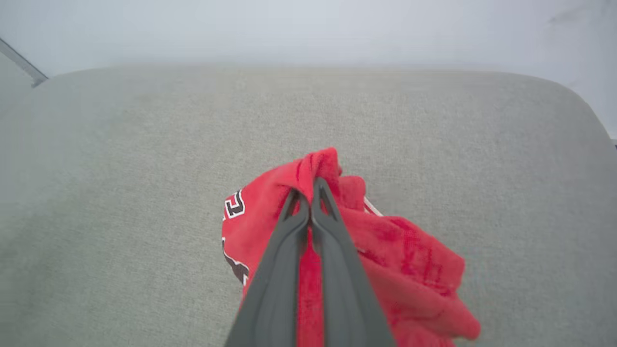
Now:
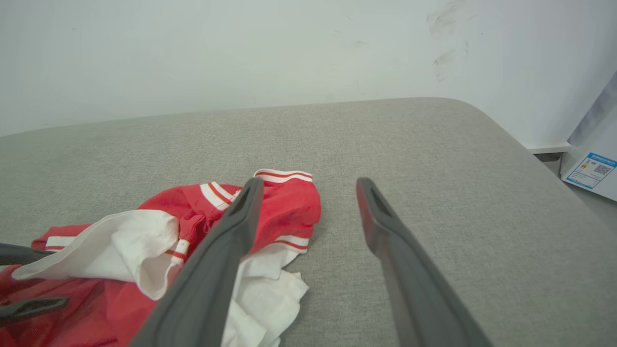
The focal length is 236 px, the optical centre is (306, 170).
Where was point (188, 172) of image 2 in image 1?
[232, 162]
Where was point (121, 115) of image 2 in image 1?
[166, 54]
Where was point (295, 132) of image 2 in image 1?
[348, 122]
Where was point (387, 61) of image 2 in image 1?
[484, 11]
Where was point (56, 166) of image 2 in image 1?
[110, 131]
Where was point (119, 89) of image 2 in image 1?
[161, 26]
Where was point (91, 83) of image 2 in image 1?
[133, 17]
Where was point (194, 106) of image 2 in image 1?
[238, 50]
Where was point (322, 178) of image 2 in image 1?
[372, 196]
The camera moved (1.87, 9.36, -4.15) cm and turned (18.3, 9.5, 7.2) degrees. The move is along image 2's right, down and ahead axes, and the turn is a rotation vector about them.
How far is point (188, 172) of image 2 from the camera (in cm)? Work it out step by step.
Match in image 1: (232, 162)
Lens distortion: small
With the camera's turn undone = (232, 162) rotated by (-18.3, -9.5, -7.2) degrees = (186, 255)
Shift in y = 255 - 172 = 83 px
Pixels from centre = 255 - 170 = 85 px
Depth = (focal length * move down - pixels from centre * move ahead) / shift = (236 * 9.36 - 85 * (-4.15)) / 83 = (2208.96 - (-352.75)) / 83 = 2561.71 / 83 = 30.9 cm
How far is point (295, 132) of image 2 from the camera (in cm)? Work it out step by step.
Match in image 1: (348, 122)
Lens distortion: small
With the camera's turn undone = (348, 122) rotated by (-18.3, -9.5, -7.2) degrees = (306, 196)
Shift in y = 196 - 132 = 64 px
Pixels from centre = 196 - 170 = 26 px
Depth = (focal length * move down - pixels from centre * move ahead) / shift = (236 * 9.36 - 26 * (-4.15)) / 64 = (2208.96 - (-107.9)) / 64 = 2316.86 / 64 = 36.2 cm
